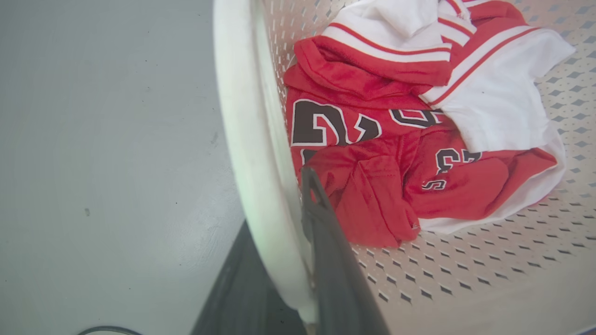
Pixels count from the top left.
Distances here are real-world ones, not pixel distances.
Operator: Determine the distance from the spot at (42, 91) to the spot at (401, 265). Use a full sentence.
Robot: Taking depth into account, the spot at (42, 91) and the spot at (401, 265) are 444 mm apart.
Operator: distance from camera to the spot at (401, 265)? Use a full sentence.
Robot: The spot at (401, 265) has a depth from the camera of 188 mm.
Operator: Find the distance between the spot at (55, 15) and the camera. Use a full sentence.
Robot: The camera sees the spot at (55, 15) at a depth of 253 mm.
